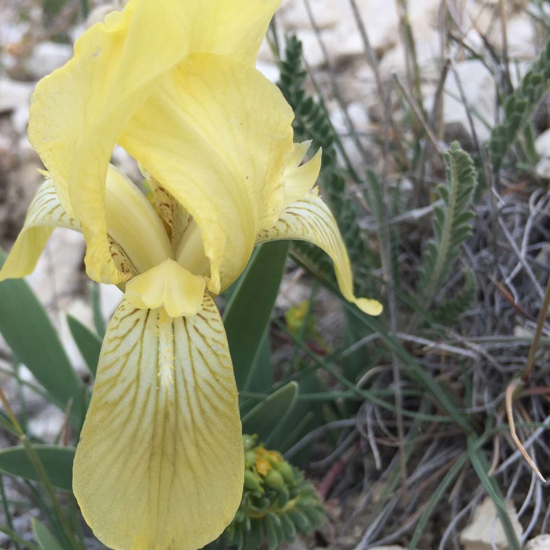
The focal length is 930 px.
| lens-to-feathery green foliage @ (323, 140) distance | 260 mm |
| distance from camera to the dry grass blade @ (513, 427) | 223 mm |
